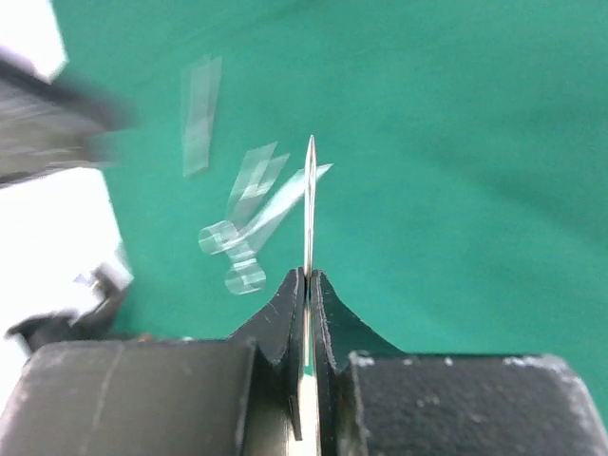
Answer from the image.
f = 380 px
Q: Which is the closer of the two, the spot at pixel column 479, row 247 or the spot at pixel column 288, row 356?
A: the spot at pixel column 288, row 356
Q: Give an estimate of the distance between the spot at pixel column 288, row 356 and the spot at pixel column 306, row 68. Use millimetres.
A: 224 mm
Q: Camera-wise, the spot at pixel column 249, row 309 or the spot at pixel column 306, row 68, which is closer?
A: the spot at pixel column 306, row 68
